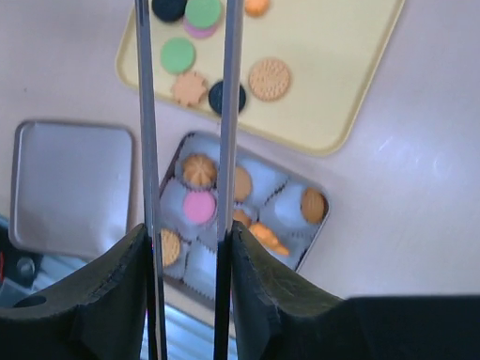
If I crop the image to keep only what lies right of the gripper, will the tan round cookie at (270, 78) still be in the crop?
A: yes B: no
A
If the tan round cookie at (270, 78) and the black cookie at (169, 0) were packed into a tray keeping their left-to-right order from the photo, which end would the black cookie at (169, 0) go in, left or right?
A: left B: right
A
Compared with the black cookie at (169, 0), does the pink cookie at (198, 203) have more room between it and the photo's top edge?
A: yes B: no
A
